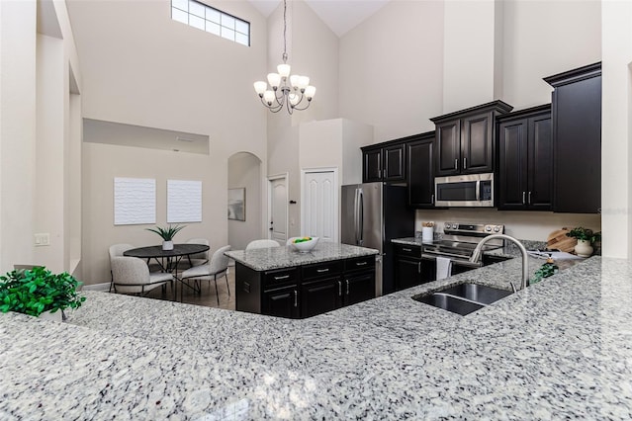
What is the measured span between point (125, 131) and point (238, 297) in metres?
4.51

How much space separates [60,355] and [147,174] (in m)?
5.30

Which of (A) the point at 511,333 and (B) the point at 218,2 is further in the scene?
(B) the point at 218,2

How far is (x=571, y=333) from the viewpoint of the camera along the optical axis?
0.73m

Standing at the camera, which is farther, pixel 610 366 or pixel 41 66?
pixel 41 66

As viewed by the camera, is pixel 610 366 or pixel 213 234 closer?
pixel 610 366

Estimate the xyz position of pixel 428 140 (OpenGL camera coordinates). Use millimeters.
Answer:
(1648, 1019, -4285)

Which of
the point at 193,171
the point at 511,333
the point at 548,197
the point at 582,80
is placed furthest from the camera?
the point at 193,171

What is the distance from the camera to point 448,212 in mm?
4403

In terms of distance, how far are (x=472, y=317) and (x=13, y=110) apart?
246 cm

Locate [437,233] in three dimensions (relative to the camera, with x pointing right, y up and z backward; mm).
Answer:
(1868, -358, -4497)

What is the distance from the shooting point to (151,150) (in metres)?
5.24

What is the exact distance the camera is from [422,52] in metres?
4.84

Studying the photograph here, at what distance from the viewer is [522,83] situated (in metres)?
3.74

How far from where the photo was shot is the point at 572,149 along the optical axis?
8.62 ft

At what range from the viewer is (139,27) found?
513cm

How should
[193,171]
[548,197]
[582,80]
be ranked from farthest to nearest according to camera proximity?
1. [193,171]
2. [548,197]
3. [582,80]

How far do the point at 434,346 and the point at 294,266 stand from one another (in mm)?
1985

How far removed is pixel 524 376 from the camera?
53 cm

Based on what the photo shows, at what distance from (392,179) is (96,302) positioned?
13.6ft

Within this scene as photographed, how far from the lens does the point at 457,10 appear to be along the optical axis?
13.6ft

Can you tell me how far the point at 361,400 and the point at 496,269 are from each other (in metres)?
2.15

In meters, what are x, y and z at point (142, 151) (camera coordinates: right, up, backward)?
(-3.05, 1.03, -5.16)
